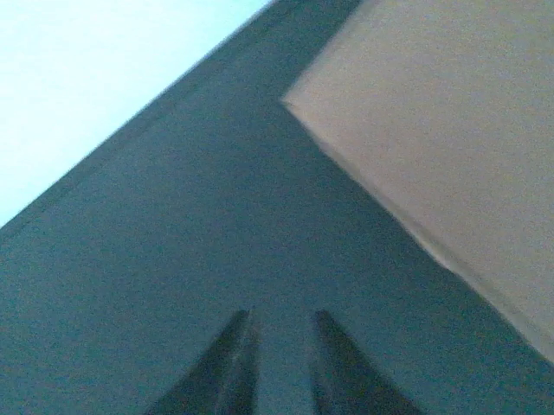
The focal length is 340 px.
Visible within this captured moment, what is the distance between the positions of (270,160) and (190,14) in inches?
4.63

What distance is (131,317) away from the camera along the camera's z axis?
239 mm

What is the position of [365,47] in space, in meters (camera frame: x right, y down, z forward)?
(0.052, -0.091, 0.190)

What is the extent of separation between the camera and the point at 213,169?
22.7 cm

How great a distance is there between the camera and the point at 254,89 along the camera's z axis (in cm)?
22.2

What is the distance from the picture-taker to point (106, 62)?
0.238 metres

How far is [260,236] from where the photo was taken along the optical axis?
7.91 inches

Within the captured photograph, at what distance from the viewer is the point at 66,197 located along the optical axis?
30.4 cm

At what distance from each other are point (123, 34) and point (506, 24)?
22.2 cm

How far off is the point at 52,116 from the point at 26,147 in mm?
45

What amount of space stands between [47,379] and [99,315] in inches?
3.12

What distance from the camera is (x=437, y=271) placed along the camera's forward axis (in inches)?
6.07

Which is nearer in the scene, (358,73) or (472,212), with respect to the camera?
(472,212)

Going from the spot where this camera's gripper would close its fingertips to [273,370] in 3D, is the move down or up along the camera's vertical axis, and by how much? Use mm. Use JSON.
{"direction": "down", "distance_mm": 55}

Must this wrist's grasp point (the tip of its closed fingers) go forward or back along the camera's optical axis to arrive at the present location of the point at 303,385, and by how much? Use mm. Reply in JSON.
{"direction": "back", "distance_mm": 28}

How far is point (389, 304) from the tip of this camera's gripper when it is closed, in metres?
0.085

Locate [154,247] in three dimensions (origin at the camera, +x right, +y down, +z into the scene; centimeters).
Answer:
(-8.4, 2.8, 24.0)

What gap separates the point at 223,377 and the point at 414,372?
126 millimetres

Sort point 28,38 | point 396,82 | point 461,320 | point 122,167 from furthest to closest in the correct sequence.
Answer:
point 122,167 > point 28,38 > point 396,82 > point 461,320

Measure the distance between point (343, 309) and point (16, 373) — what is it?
302 millimetres

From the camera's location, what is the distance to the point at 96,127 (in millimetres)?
289

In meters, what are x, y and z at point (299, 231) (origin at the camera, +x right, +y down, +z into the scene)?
(0.014, 0.013, 0.190)

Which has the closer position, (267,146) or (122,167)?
(267,146)

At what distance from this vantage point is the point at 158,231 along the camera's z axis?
0.241 metres

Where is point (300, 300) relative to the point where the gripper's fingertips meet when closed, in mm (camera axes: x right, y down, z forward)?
(12, 16, 87)

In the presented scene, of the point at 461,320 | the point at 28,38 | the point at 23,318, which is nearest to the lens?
the point at 461,320

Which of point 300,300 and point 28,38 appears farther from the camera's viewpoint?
point 28,38
